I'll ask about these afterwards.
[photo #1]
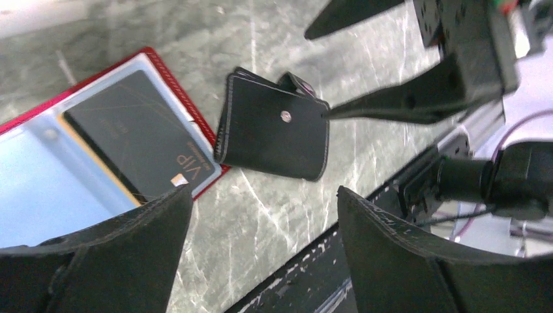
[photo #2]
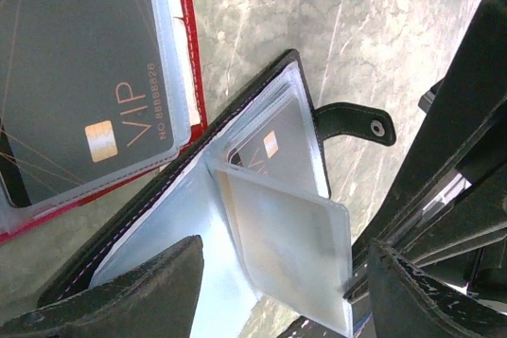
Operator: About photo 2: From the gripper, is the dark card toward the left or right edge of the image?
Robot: left
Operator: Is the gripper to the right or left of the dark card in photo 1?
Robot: right
